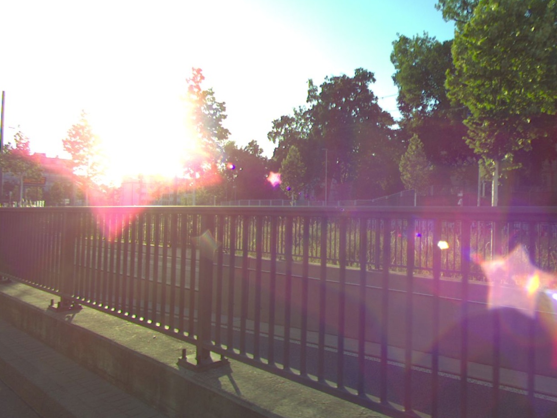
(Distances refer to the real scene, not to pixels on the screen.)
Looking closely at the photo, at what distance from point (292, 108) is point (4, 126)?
45.3 m

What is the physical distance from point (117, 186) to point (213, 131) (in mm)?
42802

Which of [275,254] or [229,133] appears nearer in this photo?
[275,254]

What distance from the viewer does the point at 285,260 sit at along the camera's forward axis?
33.3 ft

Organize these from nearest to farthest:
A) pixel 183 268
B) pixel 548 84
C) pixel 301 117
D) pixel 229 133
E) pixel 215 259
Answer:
pixel 548 84 → pixel 215 259 → pixel 183 268 → pixel 229 133 → pixel 301 117

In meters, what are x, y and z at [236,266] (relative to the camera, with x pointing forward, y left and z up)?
(11.09, 0.98, -1.32)

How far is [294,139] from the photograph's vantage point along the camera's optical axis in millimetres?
63642

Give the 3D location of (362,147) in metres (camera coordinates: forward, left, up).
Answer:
(58.46, -11.03, 7.74)

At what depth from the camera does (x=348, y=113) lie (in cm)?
5882

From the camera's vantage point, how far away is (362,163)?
191 feet

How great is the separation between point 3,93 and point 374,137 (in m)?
39.7

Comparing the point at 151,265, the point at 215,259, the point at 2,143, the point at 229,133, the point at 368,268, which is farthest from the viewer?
the point at 2,143

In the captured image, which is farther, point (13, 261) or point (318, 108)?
point (318, 108)

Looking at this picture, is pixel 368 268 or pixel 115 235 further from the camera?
pixel 368 268

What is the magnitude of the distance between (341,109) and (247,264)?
54332 millimetres

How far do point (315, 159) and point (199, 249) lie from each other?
150ft

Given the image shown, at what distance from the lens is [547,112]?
789 centimetres

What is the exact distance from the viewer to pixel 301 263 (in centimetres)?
971

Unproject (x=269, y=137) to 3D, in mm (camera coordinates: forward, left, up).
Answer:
(64972, 1161, 9801)

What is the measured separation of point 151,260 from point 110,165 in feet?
35.4

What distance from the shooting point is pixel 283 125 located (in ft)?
220

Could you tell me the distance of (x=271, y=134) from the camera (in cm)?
6493

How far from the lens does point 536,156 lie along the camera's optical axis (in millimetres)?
44326
